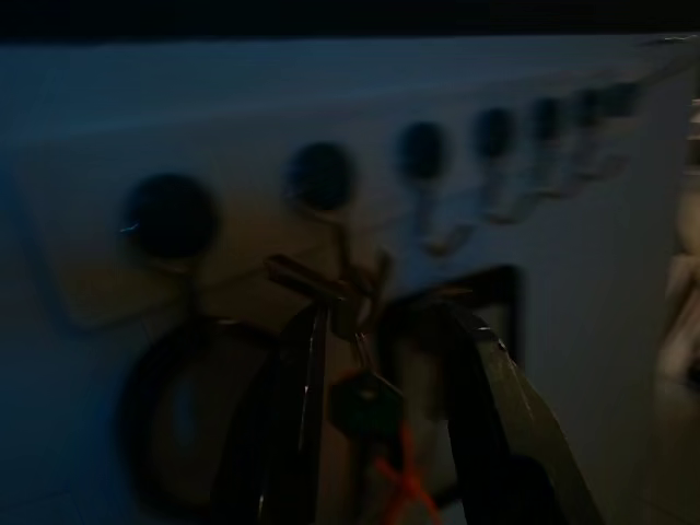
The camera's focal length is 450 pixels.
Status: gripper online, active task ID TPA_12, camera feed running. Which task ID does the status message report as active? TPA_12
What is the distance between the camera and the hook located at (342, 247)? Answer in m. Around 0.122 meters.
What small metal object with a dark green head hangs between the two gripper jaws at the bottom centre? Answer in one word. Key
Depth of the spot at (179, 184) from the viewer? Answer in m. Around 0.095 meters.
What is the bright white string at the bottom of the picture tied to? The string is orange-red, not white.
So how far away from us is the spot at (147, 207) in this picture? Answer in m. Around 0.092 meters.
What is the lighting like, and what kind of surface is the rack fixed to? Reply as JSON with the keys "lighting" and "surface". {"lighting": "dim", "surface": "plain upright surface"}
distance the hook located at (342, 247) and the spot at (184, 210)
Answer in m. Around 0.043 meters.
